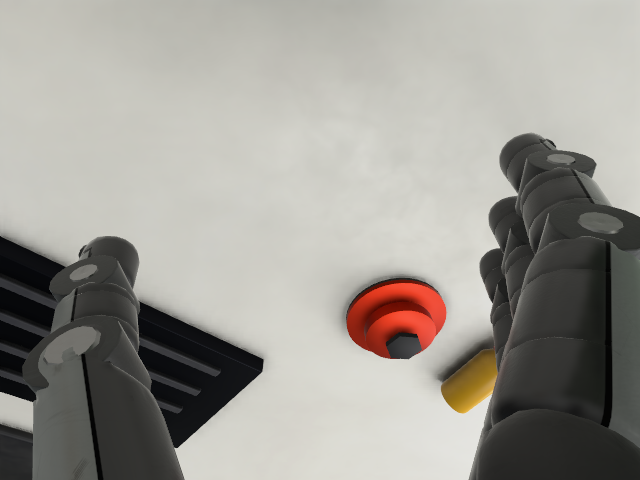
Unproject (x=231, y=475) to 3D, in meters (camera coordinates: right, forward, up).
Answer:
(-0.138, 0.562, -0.367)

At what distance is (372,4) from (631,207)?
288 mm

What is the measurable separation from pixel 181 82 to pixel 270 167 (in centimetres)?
8.5

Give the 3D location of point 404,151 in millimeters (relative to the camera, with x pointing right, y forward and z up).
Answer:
(67, 284, 70)

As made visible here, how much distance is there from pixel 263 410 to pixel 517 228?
444mm

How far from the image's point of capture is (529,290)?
6.3 centimetres

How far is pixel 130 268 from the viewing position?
0.12m

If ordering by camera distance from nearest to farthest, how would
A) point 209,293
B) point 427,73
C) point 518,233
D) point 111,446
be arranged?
1. point 111,446
2. point 518,233
3. point 427,73
4. point 209,293

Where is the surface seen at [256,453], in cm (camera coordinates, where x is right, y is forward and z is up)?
(-9.3, 52.8, -31.3)

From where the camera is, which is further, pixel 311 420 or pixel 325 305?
pixel 311 420

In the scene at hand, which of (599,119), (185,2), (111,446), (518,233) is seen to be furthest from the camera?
(599,119)

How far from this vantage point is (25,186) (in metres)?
0.29

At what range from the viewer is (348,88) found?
0.26 meters

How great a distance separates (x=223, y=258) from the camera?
1.094ft

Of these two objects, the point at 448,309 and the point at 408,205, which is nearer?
the point at 408,205

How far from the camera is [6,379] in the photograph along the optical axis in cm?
38.7

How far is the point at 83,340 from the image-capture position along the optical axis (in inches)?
3.35

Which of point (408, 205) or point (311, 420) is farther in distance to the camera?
point (311, 420)

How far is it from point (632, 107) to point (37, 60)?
0.42 meters

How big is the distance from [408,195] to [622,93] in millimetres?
169

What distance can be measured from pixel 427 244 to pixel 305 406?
0.28 m

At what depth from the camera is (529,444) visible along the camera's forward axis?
3.9 cm

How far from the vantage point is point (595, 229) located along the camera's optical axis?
68mm
